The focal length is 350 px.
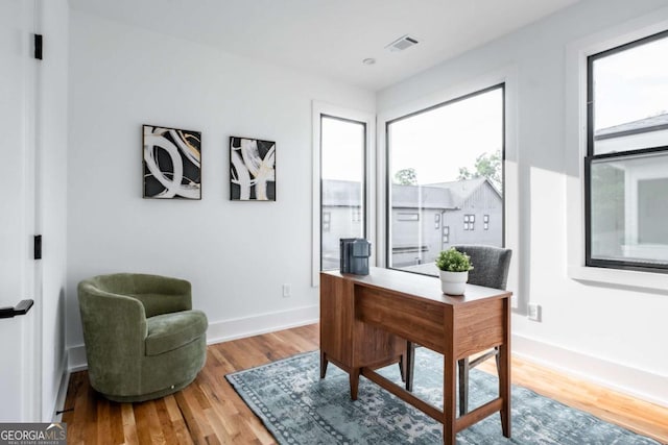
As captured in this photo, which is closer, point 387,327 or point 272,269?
point 387,327

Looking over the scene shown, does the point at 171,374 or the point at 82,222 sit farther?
the point at 82,222

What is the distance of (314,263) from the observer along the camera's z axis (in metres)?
4.06

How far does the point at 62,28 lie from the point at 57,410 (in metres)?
2.52

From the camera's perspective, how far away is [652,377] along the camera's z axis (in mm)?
2309

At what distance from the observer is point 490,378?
260 centimetres

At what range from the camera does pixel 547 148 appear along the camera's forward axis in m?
2.86

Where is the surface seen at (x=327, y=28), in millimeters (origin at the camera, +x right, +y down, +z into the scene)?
(-60, -1706, 3057)

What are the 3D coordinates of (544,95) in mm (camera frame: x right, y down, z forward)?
(1738, -1053, 2875)

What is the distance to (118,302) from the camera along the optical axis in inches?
86.6

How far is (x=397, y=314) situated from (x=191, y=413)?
1416 mm

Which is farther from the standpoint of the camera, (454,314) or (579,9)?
(579,9)

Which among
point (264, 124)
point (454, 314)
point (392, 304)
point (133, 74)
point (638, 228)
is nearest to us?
point (454, 314)

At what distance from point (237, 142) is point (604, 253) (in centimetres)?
330

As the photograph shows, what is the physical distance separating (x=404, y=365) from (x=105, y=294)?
204 centimetres

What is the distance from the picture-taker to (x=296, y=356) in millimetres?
3014

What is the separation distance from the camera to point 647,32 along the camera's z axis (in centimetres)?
237

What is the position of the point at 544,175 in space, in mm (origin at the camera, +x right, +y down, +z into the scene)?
(1742, -389, 2881)

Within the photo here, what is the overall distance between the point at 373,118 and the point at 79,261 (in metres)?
3.57

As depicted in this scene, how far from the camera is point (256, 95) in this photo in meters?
3.67

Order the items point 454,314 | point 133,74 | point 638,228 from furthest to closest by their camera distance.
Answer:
point 133,74 > point 638,228 > point 454,314

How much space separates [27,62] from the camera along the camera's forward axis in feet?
4.61

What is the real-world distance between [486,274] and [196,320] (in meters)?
2.07
